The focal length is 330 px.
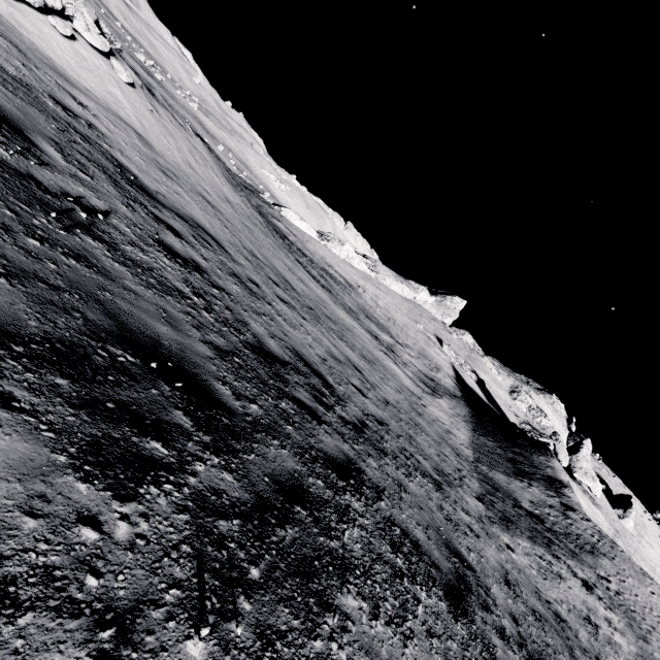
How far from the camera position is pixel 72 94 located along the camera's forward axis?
7.07 meters

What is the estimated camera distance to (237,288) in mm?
6598

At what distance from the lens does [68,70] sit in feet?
27.1

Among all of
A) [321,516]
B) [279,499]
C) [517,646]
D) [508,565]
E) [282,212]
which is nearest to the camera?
[279,499]

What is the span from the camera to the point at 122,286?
10.8 ft

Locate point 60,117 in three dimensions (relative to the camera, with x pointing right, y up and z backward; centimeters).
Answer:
(-475, 375, -581)

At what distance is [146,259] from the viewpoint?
4.34 m

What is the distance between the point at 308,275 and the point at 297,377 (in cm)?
1191

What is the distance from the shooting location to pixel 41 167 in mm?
3865

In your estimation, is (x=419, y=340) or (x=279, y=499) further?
(x=419, y=340)

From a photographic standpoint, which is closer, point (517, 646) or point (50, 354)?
point (50, 354)

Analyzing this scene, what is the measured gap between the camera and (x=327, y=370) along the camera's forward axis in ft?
24.9

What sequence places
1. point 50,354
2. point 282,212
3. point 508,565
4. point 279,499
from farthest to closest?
point 282,212, point 508,565, point 279,499, point 50,354

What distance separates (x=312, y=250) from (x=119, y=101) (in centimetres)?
1884

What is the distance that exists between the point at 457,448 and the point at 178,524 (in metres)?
14.8

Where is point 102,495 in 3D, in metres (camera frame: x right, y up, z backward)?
(-1.08, -0.78, -1.56)

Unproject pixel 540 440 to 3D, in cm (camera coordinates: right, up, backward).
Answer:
(1631, -857, -2552)

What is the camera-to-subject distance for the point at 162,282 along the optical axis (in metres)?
4.23

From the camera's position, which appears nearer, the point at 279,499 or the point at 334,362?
the point at 279,499

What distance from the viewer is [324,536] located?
8.95 ft

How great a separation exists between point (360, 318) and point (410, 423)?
37.8ft

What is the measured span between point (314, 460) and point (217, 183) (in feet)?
41.4

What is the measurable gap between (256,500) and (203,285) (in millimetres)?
3782
